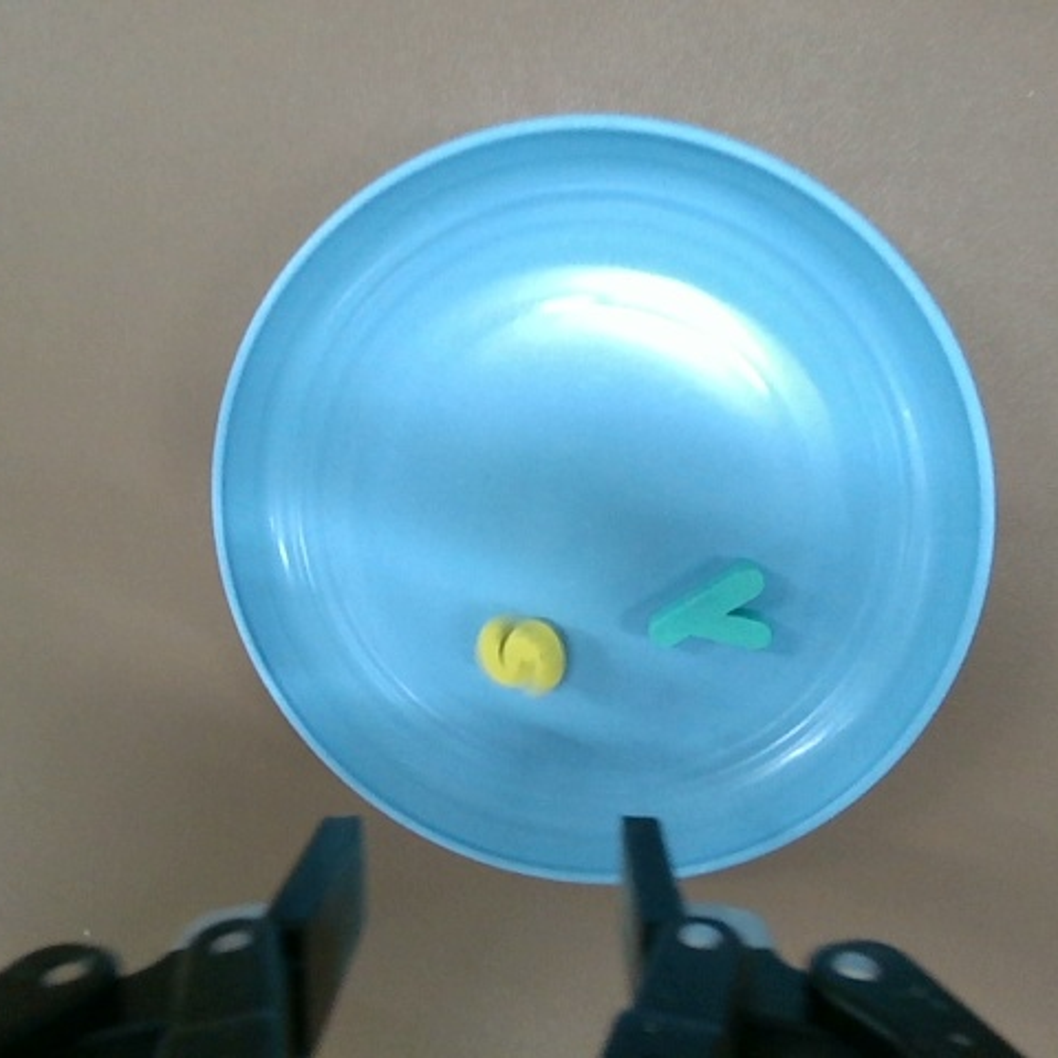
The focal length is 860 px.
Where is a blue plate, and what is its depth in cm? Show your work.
Position in the image: (591, 364)
Opposite edges: (214, 499), (992, 499)
Size in the image = 992 - 214 = 778 px
Physical size ≈ 19.6 cm
Depth = focal length · physical size / size in the image = 860 · 19.6 / 778 = 21.7 cm
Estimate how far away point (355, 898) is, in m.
0.158
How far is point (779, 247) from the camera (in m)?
0.204
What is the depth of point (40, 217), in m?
0.244
